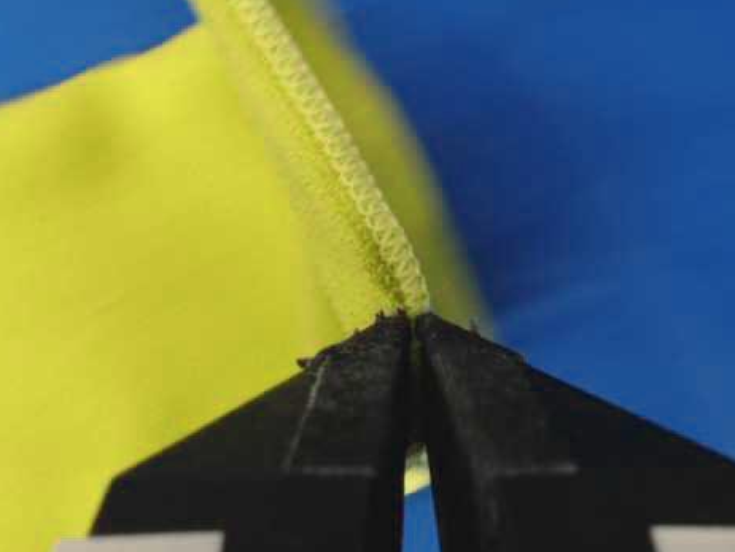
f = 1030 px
Question: What depth would a depth sensor at the camera report for the surface at (684, 202)? No need to be exact.
Answer: It's about 307 millimeters away.

Question: Estimate depth: the surface at (708, 398). No need to be exact.
Answer: 291 millimeters from the camera.

Question: Between the surface at (169, 423) and the surface at (441, 245), what's the distance? No need to be exact.
Answer: About 92 millimeters apart.

Question: Need depth of the surface at (225, 50) from the camera. No need to be exact.
Answer: I'd estimate 301 millimeters.

Question: What's the distance from my viewpoint to the surface at (169, 423)? No need to be exact.
Answer: Depth: 276 millimeters.

Question: How far does the camera sit from the surface at (191, 118)? No need to be exact.
Answer: Its depth is about 301 millimeters.

